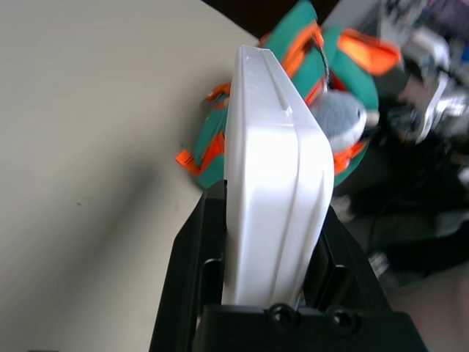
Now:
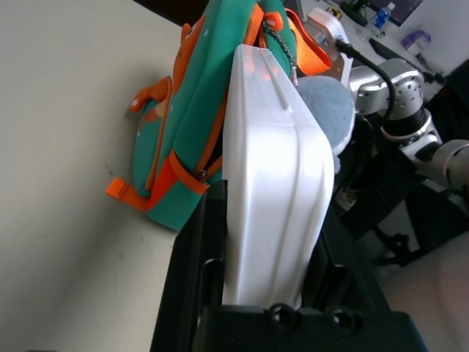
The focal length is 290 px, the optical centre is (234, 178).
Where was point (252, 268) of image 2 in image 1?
moved
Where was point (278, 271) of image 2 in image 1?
moved
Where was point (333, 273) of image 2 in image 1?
on the gripper
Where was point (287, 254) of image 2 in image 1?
moved
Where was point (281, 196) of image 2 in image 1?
moved
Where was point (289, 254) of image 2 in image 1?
moved
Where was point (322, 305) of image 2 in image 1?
on the gripper
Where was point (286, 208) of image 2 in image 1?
moved
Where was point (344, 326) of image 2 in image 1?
on the gripper
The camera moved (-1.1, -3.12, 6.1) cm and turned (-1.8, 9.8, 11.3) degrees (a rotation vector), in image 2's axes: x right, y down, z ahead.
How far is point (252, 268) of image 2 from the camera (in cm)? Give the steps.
In image 1: it moved, so can't triangulate
Depth by eye ≈ 9.0 cm
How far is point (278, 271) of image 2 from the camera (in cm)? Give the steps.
In image 1: it moved, so can't triangulate
Depth by eye ≈ 9.2 cm
